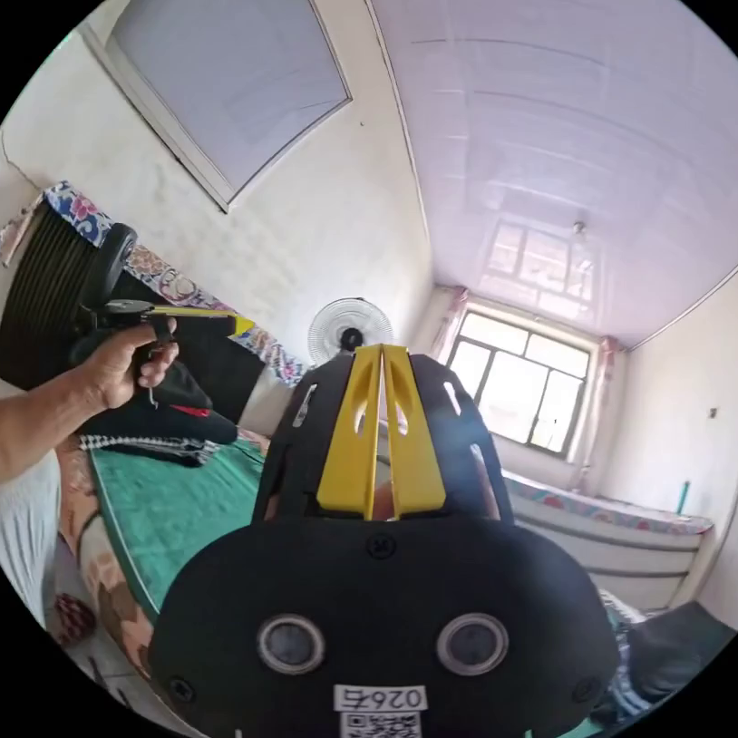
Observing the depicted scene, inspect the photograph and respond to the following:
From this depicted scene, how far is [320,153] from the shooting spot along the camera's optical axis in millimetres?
1866

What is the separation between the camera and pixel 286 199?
1842 mm

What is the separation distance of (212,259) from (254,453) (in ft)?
4.486

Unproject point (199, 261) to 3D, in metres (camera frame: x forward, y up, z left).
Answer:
(1.454, 0.725, 1.202)

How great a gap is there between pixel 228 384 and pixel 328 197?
6.551 feet

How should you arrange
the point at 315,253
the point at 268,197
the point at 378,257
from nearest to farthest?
the point at 268,197
the point at 315,253
the point at 378,257

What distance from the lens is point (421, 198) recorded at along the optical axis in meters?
3.642

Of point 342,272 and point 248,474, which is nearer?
point 248,474

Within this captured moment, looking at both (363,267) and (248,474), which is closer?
(248,474)

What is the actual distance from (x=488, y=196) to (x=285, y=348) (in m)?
3.548

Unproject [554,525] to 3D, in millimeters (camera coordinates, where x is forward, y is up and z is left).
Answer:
(1629, -1420, -1602)

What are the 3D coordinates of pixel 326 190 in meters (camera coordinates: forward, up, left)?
(2.140, 1.762, 0.448)

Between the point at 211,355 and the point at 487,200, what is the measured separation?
4054 mm

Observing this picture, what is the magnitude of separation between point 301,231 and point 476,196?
280.9 cm

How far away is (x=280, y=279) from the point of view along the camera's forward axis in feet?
6.902

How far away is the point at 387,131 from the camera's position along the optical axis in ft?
7.859

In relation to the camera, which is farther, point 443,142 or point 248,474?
point 443,142

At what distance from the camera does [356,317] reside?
217.9 centimetres

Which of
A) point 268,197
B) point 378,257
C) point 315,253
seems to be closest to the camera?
point 268,197

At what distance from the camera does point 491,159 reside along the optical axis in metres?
2.412

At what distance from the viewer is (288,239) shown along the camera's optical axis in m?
2.025

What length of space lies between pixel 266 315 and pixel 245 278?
1.240 feet

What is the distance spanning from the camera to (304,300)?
240.9 centimetres
